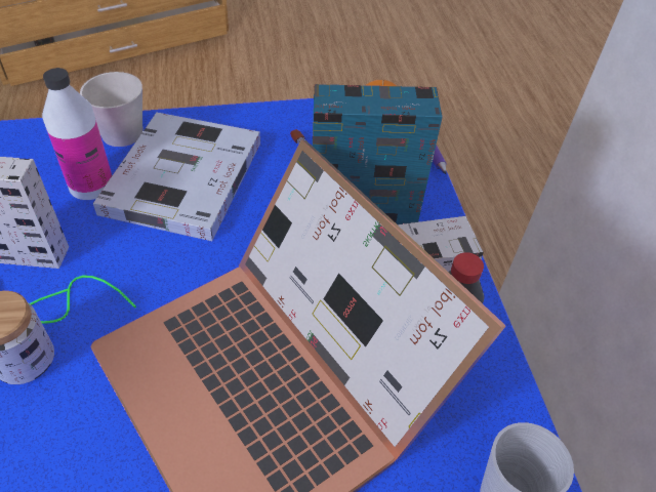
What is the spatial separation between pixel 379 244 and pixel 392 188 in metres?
0.176

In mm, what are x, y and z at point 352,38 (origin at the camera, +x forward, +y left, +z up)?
(2562, -97, 844)

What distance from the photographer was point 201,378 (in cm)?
70.0

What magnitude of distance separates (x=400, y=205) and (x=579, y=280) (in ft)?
1.937

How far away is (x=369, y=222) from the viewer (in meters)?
0.662

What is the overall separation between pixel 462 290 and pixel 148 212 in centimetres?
45.6

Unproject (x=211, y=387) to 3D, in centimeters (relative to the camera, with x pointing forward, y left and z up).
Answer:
(69.2, 12.9, -15.8)

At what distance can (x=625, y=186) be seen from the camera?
1.085 m

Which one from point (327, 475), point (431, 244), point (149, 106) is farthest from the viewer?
point (149, 106)

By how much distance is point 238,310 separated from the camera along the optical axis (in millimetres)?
764

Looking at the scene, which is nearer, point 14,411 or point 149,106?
point 14,411

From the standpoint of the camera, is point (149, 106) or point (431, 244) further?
point (149, 106)

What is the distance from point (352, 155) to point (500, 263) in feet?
3.778

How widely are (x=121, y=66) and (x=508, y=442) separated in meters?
2.192

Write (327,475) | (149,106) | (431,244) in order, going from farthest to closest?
(149,106)
(431,244)
(327,475)

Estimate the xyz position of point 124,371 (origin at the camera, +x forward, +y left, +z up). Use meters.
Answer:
(0.701, 0.231, -0.142)

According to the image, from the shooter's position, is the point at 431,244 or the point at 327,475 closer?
the point at 327,475

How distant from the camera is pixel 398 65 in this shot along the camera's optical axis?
96.40 inches

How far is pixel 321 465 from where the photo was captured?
642 millimetres

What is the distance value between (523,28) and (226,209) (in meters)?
2.195

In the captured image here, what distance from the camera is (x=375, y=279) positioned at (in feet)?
2.165

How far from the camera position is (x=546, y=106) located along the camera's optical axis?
2.312 m

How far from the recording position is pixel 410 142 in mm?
756
